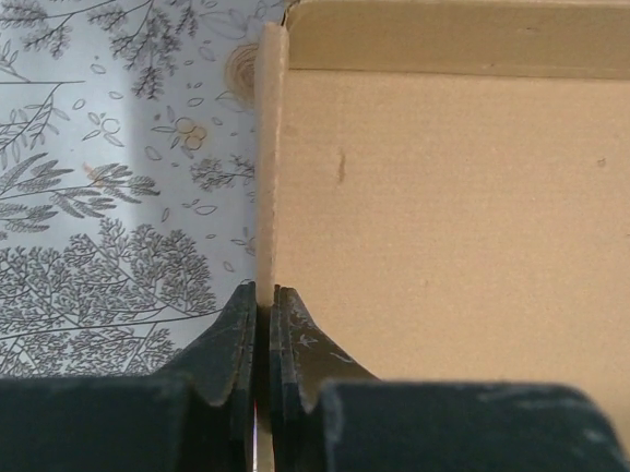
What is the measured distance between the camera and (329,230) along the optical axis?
0.186 meters

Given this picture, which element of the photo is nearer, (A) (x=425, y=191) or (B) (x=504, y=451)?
(B) (x=504, y=451)

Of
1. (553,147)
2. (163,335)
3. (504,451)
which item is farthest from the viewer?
(163,335)

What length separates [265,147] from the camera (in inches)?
4.83

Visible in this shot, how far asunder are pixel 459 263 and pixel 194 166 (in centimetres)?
13.7

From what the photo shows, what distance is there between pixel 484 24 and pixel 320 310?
0.116 meters

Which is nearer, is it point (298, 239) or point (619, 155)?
point (298, 239)

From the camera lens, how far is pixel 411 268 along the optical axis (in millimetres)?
197

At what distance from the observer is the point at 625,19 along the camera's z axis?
15.6cm

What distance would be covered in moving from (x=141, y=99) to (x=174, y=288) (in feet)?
0.320

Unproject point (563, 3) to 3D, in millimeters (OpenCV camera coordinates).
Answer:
(73, -69, 144)

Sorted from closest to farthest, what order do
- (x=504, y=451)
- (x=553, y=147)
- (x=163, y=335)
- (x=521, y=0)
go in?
(x=504, y=451) < (x=521, y=0) < (x=553, y=147) < (x=163, y=335)

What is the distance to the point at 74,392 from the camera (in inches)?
1.23

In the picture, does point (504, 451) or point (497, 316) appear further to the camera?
point (497, 316)

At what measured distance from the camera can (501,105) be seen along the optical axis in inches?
7.69

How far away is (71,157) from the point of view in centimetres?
21.7

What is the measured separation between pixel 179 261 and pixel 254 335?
14.3 cm

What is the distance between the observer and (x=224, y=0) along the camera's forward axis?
10.02 inches

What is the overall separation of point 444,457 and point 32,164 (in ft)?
0.765

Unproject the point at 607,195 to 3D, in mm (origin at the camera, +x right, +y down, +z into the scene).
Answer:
(127, -18, 214)

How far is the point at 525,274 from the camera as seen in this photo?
0.691 feet

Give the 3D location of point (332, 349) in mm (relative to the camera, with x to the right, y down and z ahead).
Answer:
(3, 22, 92)

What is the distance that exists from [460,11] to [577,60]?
68 mm
